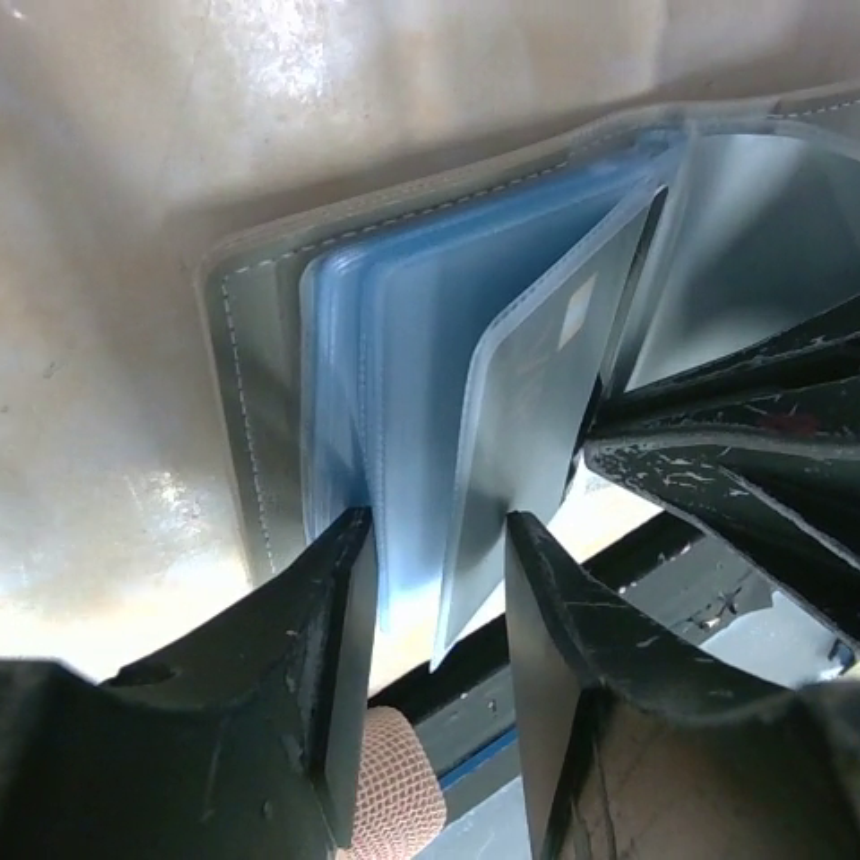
i need the depth for the wallet at <436, 312>
(Unit: cm) Say it as you would aloud.
twelve centimetres
